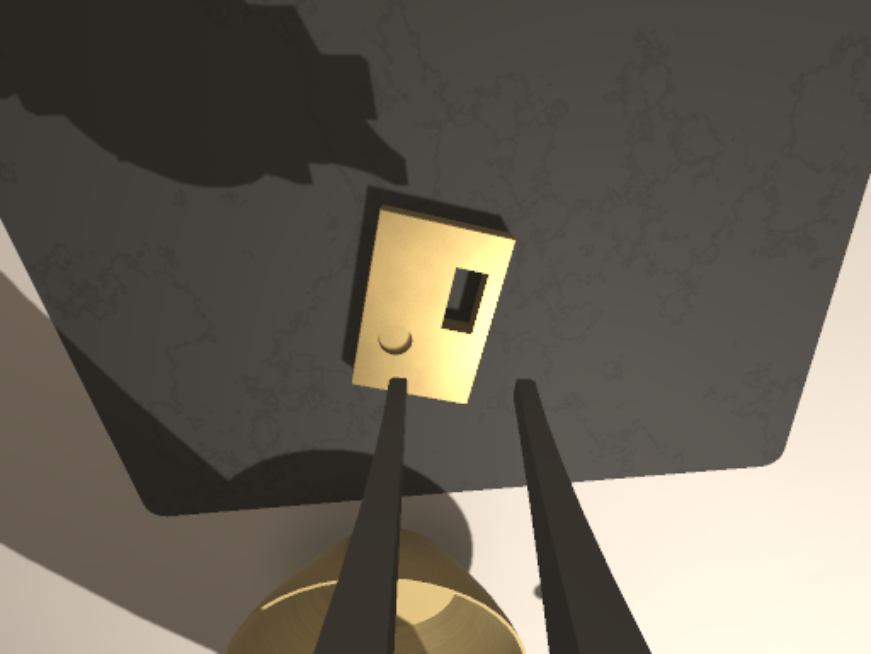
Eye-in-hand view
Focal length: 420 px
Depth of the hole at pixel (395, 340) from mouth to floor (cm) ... 0.4 centimetres
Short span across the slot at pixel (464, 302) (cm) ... 1.6 centimetres
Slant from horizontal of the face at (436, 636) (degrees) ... 53 degrees
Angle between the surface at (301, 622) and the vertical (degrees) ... 36 degrees
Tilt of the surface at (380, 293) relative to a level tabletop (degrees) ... 0 degrees
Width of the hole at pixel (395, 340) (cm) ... 1.7 centimetres
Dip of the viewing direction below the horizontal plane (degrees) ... 66 degrees
